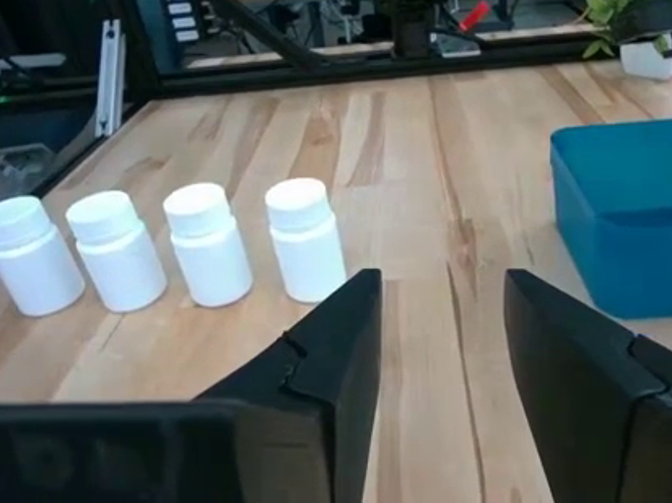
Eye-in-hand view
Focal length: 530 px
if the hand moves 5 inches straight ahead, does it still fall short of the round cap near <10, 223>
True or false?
True.
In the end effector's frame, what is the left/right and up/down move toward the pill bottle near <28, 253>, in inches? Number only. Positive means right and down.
[-9.6, 3.4]
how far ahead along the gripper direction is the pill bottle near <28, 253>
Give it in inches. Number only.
7.8
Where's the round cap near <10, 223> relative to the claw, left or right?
left
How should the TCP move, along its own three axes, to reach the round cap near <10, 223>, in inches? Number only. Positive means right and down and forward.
[-9.8, 2.6, 7.7]
